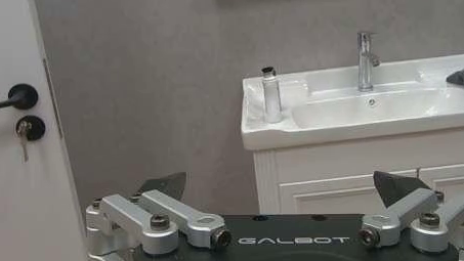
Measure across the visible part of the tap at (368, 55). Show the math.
Physical size ≈ 18.9 cm
Edges: (368, 32), (369, 90)
Size in pixels = sqrt((369 - 368)^2 + (90 - 32)^2) = 58 px
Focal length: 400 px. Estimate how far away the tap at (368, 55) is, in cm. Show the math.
Depth = focal length * physical size / size in pixels = 400 * 18.9 / 58 = 130.3 cm
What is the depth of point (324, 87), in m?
1.35
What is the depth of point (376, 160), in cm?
94.2
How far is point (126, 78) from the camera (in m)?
1.35
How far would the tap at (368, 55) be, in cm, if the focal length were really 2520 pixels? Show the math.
Depth = focal length * physical size / size in pixels = 2520 * 18.9 / 58 = 821.2 cm
